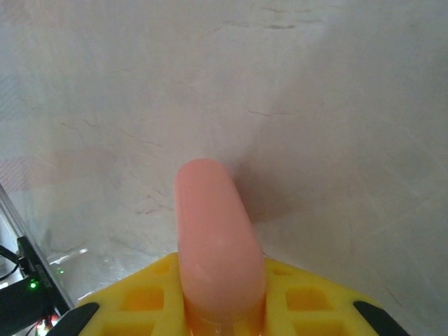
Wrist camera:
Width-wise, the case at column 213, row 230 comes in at 2.0 cm.
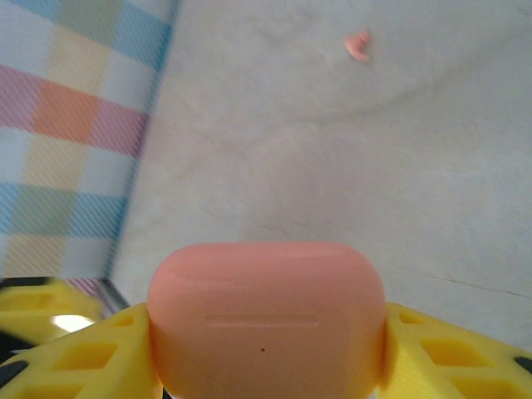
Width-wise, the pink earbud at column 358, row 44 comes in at 2.2 cm.
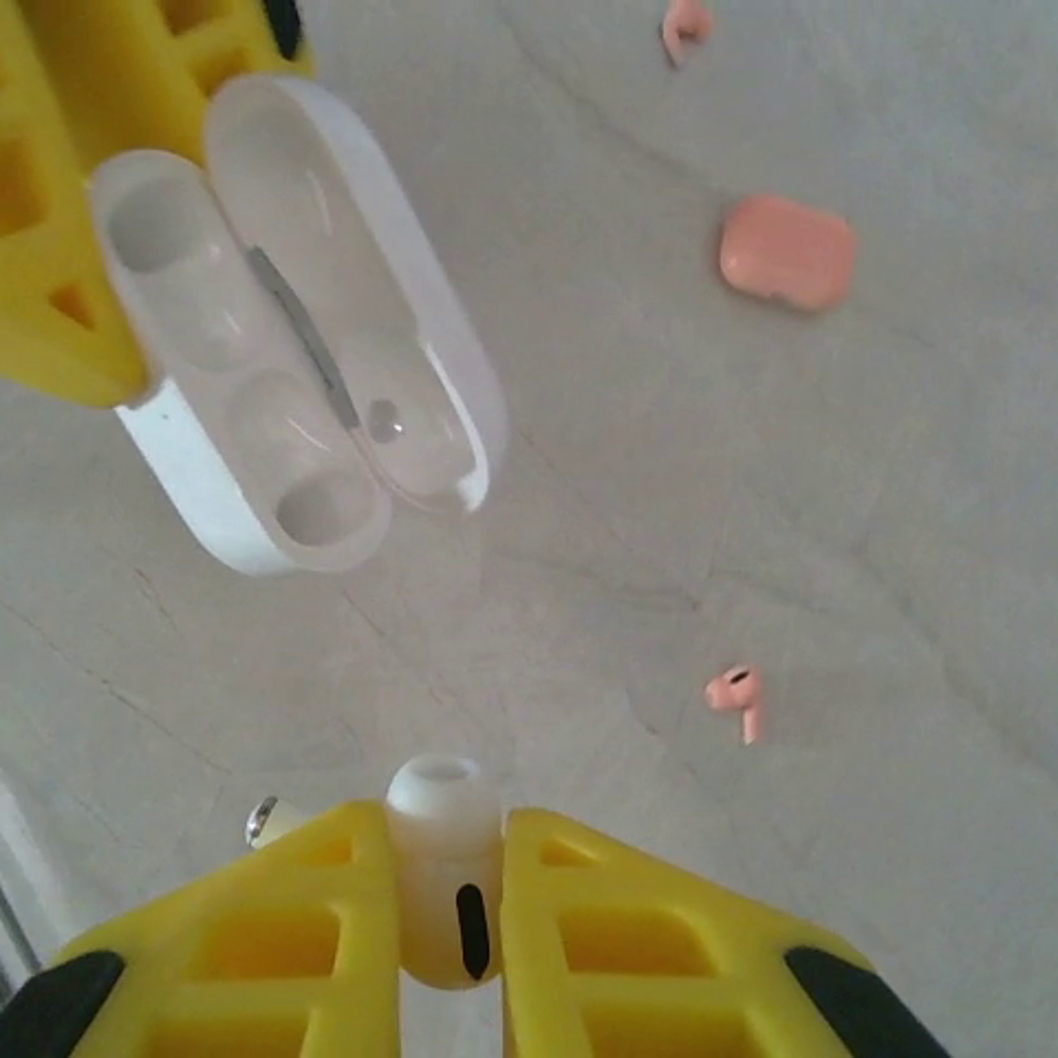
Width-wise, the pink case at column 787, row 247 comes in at 5.9 cm.
